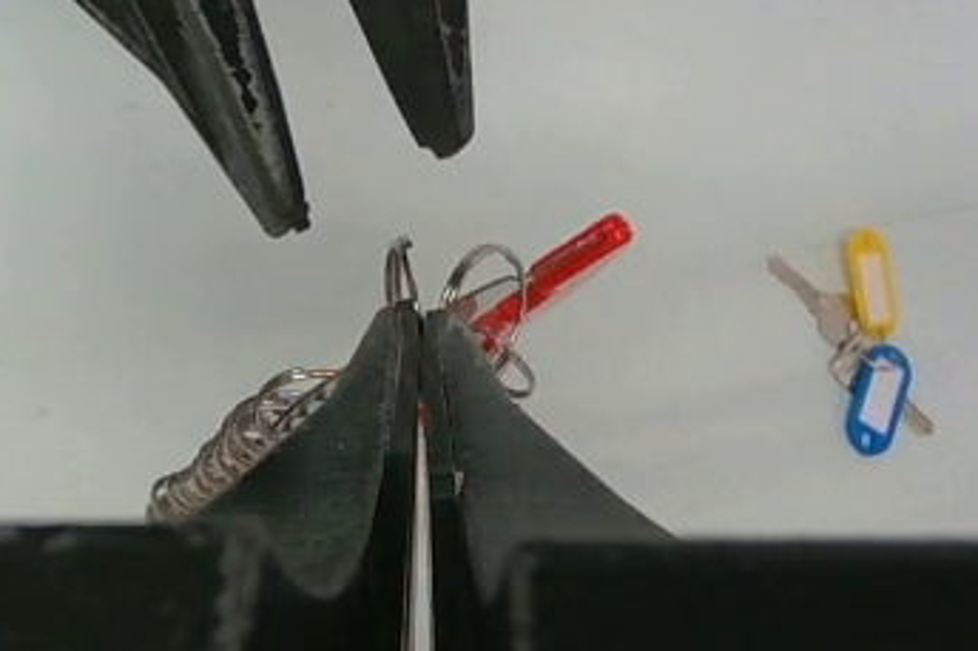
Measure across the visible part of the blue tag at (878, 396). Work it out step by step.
Actual span ≈ 4.7 cm
Endpoints: (863, 452), (892, 348)
Apparent span = √((892 − 863)² + (452 − 348)²) = 108 px
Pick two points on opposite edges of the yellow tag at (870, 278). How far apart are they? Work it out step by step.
Actual span ≈ 4.8 cm
Endpoints: (863, 230), (881, 339)
Apparent span = √((881 − 863)² + (339 − 230)²) = 110 px
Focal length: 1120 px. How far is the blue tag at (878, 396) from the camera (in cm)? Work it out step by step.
Distance from the camera = focal length × actual span ÷ apparent span = 1120 × 4.7 ÷ 108 = 48.7 cm
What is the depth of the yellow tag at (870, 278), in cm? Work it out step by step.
Distance from the camera = focal length × actual span ÷ apparent span = 1120 × 4.8 ÷ 110 = 48.9 cm
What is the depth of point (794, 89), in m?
0.523
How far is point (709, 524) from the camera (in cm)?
42.7
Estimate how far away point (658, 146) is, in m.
0.488
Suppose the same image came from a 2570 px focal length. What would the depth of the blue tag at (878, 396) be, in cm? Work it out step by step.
Distance from the camera = focal length × actual span ÷ apparent span = 2570 × 4.7 ÷ 108 = 111.8 cm
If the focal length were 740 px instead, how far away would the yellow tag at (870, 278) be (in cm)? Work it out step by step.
Distance from the camera = focal length × actual span ÷ apparent span = 740 × 4.8 ÷ 110 = 32.3 cm
